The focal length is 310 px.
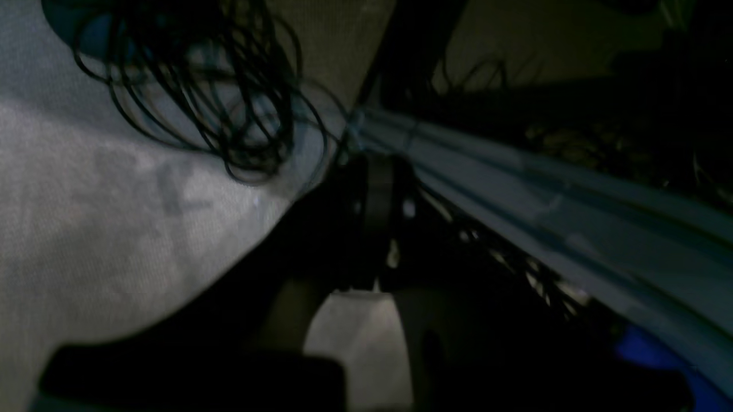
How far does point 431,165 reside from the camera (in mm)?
328

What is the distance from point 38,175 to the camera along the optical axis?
554 mm

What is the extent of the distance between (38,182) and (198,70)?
0.36 meters

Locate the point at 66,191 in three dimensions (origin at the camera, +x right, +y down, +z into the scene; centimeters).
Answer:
(-57.3, -3.3, 57.4)

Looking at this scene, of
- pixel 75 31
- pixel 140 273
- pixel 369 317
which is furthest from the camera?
pixel 369 317

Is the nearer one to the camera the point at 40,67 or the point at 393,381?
the point at 40,67

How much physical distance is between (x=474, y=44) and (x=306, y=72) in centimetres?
35.1

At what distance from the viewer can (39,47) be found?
0.50 meters

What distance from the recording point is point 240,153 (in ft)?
2.05

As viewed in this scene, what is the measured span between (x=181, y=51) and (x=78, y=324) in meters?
0.62

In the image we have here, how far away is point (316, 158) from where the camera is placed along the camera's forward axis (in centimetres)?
67.6

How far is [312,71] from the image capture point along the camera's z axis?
61.4cm

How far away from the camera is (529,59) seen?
68.4 centimetres

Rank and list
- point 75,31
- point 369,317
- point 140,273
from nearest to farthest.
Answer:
point 75,31 < point 140,273 < point 369,317

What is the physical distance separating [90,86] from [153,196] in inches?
8.42

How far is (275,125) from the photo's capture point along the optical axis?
62.4 cm

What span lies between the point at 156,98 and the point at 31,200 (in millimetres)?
303

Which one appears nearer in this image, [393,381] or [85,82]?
[85,82]

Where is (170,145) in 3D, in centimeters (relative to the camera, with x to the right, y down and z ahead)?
(-38.5, -12.3, 59.3)

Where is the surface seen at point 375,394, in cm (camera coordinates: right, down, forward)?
(1.2, 60.1, 100.5)

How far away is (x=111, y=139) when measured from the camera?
0.57 m

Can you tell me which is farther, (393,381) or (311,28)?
(393,381)

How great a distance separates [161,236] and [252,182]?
219mm
